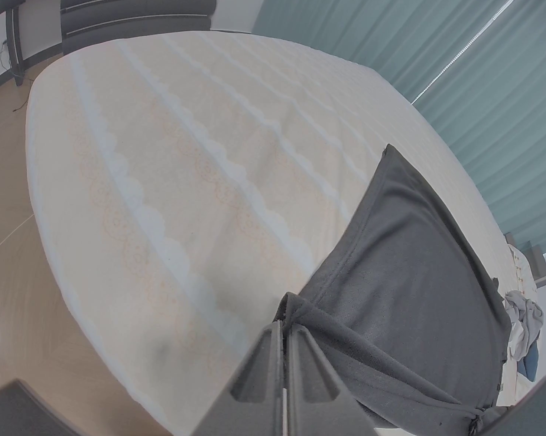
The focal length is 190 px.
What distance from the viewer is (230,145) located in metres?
0.17

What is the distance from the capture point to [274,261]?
0.456 ft

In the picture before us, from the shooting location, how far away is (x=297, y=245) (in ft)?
0.50

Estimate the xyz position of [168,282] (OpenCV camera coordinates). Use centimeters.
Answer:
(-6.5, 3.9, 10.6)

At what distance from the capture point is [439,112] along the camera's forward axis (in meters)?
0.99

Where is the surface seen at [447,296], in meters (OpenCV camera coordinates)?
(0.237, 0.104, 0.189)

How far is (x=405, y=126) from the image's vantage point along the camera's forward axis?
496 mm

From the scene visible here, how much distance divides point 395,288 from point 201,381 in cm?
18.3

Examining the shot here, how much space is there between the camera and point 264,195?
163mm

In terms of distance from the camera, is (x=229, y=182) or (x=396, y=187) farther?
(x=396, y=187)

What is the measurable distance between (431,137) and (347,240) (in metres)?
0.89

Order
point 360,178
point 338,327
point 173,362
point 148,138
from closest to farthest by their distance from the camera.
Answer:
point 173,362, point 338,327, point 148,138, point 360,178

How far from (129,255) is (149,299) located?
0.03 m

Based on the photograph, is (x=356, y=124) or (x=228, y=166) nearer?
(x=228, y=166)

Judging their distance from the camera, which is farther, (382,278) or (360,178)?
(360,178)

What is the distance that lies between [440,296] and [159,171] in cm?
33.5

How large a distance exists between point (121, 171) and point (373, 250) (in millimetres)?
232

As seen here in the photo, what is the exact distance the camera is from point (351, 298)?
14.2 centimetres

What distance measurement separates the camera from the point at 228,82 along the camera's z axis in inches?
9.02

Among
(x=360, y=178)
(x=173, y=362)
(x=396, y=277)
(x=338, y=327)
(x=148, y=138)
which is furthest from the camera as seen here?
(x=360, y=178)

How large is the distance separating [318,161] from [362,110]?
0.29m

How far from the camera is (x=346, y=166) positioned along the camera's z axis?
233mm

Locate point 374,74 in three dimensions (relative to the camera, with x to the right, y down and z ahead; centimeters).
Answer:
(56.1, -82.5, 86.3)
